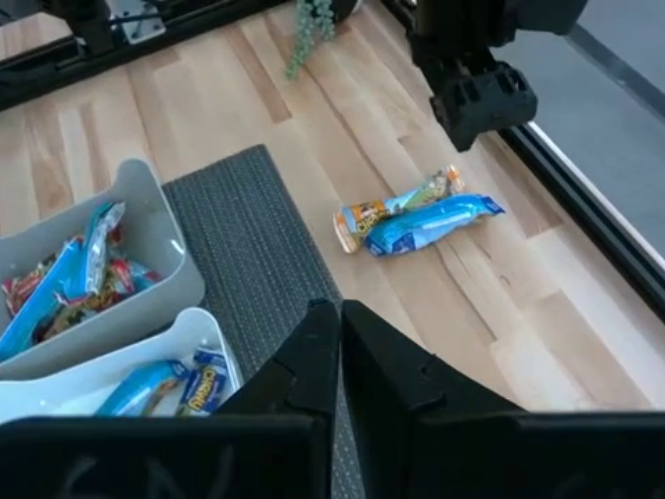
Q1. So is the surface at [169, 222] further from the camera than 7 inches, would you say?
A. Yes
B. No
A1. A

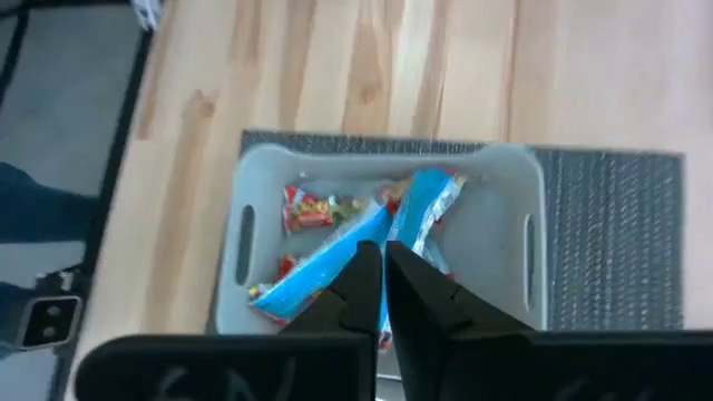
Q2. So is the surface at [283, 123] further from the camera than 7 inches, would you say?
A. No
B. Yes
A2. B

